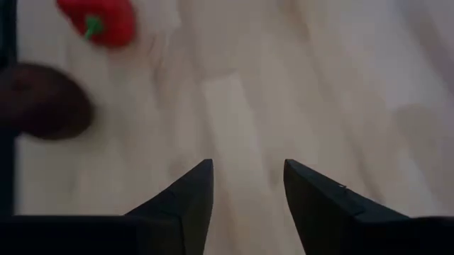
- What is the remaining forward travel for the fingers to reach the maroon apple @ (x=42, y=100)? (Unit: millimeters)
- About 77 mm.
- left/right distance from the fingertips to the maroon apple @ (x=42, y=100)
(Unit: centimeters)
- Left: 15.4 cm.
